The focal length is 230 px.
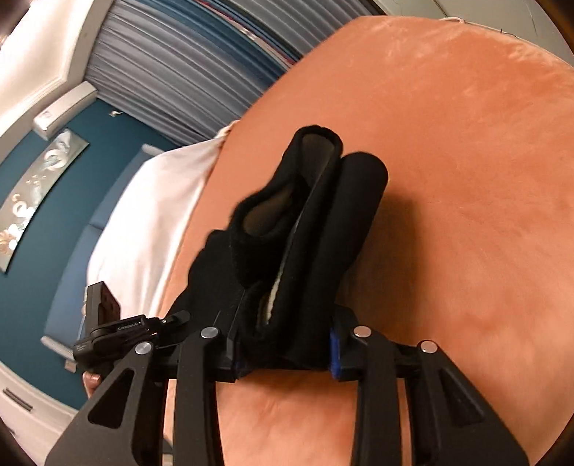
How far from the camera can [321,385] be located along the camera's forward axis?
13.5cm

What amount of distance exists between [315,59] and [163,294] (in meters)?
1.128

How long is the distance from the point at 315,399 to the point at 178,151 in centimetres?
135.9

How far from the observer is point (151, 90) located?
163.8 centimetres

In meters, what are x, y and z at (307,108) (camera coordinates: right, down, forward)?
(0.047, -0.280, 0.455)

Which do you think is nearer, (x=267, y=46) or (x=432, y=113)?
(x=432, y=113)

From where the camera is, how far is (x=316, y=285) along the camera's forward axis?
0.098 metres

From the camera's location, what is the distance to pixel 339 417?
10.8 cm

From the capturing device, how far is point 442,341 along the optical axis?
9.1cm

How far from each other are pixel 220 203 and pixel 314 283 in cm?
56.2

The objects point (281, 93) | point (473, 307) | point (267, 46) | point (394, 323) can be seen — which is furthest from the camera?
point (267, 46)

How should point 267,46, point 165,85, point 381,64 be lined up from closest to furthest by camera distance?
point 381,64
point 267,46
point 165,85

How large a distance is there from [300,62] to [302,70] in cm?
31.4

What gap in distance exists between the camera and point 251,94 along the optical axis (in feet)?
5.688

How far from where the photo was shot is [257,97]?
1754mm

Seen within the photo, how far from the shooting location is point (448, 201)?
0.129 metres

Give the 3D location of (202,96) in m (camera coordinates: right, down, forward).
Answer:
(-0.799, -1.285, 1.747)

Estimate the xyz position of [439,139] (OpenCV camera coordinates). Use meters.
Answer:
(0.133, -0.081, 0.153)

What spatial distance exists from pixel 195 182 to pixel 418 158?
1045 millimetres

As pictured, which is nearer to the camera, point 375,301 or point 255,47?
point 375,301

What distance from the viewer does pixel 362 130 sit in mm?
251

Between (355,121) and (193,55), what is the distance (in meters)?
1.998

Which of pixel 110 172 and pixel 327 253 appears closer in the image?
pixel 327 253
